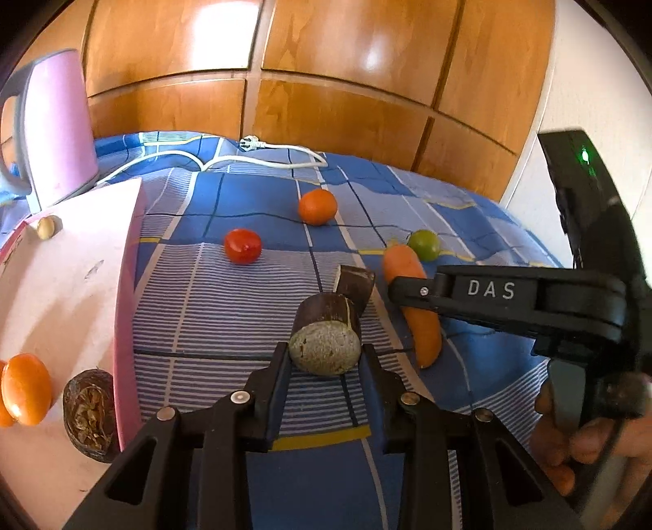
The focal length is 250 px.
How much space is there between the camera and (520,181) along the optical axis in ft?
1.81

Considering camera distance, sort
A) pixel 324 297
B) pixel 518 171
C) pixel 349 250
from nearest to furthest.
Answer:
1. pixel 324 297
2. pixel 349 250
3. pixel 518 171

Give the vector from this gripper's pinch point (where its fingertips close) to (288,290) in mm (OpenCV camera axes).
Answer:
(-25, -30, 44)

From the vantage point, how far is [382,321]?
6.61 inches

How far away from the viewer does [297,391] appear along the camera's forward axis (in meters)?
0.12

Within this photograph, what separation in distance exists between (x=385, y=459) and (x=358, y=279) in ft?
0.35

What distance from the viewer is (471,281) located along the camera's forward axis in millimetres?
83

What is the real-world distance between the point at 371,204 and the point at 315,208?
0.11m

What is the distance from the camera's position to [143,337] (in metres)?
0.12

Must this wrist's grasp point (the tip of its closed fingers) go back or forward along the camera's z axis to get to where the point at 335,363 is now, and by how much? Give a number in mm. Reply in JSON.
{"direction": "back", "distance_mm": 23}

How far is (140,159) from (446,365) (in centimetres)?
49.5

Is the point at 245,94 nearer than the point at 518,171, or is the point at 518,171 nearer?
the point at 245,94

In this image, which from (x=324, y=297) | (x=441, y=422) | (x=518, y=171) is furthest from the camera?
(x=518, y=171)

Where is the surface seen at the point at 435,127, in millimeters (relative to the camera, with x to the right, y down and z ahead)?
(257, -360, 454)

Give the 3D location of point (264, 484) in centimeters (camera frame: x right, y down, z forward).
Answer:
(-2.6, 8.6, 8.0)

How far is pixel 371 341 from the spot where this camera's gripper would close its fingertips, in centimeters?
3.7

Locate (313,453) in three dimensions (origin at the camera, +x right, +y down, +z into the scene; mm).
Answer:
(-5, 77, 95)

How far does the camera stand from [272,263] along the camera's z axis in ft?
0.63

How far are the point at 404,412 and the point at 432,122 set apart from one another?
0.60 metres

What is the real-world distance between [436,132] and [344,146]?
23.0 cm

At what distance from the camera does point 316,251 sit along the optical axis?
217 mm

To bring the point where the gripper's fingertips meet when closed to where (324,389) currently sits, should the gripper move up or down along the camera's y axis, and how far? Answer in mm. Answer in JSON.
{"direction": "down", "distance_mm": 20}

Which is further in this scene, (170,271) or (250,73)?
(250,73)

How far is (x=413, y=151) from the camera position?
0.49 meters

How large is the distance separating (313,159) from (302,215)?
205 millimetres

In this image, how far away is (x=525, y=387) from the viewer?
0.440 feet

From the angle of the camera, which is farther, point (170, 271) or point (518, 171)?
point (518, 171)
